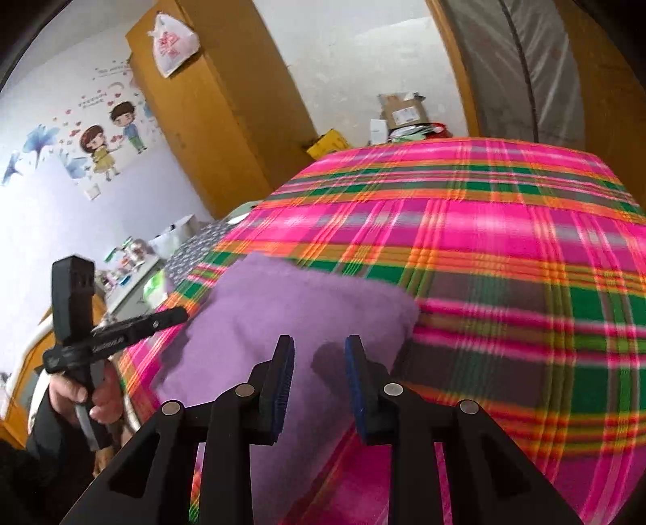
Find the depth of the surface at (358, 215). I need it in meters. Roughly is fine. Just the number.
0.34
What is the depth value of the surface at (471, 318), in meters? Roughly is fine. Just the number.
0.16
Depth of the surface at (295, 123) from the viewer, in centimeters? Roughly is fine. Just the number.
130
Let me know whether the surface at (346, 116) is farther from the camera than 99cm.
Yes
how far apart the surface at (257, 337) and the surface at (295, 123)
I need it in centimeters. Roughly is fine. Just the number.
150
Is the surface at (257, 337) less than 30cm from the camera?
Yes
